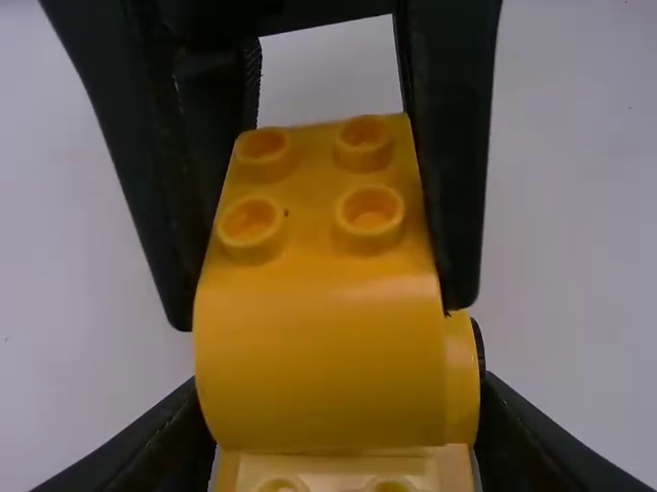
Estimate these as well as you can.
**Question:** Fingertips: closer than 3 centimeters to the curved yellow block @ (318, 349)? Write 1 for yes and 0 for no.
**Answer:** 0

